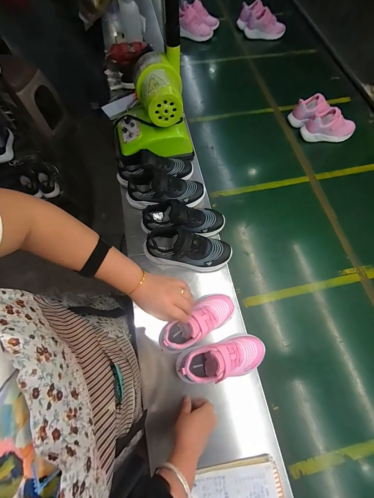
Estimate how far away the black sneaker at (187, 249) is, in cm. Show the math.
Edges: (145, 240), (231, 257)
Actual size parallel to the image plane ≈ 22.4 cm
Size in pixels = √((231 − 145)² + (257 − 240)²) = 88 px
Focal length ≈ 220 px
Depth = focal length × actual size ÷ size in pixels = 220 × 22.4 ÷ 88 = 56.0 cm
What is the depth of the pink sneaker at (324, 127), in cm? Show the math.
Edges: (300, 127), (355, 127)
Actual size parallel to the image plane ≈ 20.0 cm
Size in pixels = 355 − 300 = 55 px
Depth = focal length × actual size ÷ size in pixels = 220 × 20.0 ÷ 55 = 80.0 cm
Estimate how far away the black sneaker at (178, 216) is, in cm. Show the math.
Edges: (142, 215), (225, 221)
Actual size parallel to the image plane ≈ 23.1 cm
Size in pixels = √((225 − 142)² + (221 − 215)²) = 83 px
Depth = focal length × actual size ÷ size in pixels = 220 × 23.1 ÷ 83 = 61.2 cm
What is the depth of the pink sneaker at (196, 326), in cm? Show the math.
Edges: (160, 345), (230, 298)
Actual size parallel to the image plane ≈ 19.3 cm
Size in pixels = √((230 − 160)² + (345 − 298)²) = 84 px
Depth = focal length × actual size ÷ size in pixels = 220 × 19.3 ÷ 84 = 50.5 cm
